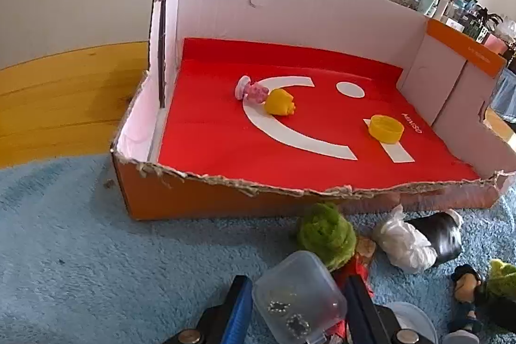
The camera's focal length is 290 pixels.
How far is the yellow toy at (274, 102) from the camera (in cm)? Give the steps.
Physical span ≈ 2.3 cm
Edges: (264, 102), (293, 102)
Span in pixels = 293 - 264 = 29 px
Distance = focal length · physical span / span in pixels = 290 · 2.3 / 29 = 23.0 cm
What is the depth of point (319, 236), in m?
0.123
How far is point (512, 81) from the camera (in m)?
0.784
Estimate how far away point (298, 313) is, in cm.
11.0
